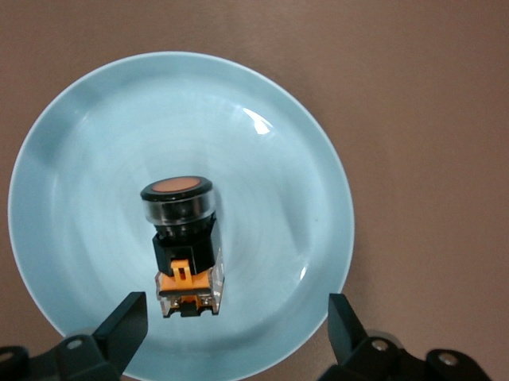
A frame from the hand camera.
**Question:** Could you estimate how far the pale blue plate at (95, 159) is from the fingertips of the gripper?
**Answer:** approx. 5in

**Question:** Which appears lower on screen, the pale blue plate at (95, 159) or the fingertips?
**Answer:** the fingertips

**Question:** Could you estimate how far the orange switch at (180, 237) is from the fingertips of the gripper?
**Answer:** approx. 2in

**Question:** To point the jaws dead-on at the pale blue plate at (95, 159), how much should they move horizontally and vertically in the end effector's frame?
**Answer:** left 3in / up 3in

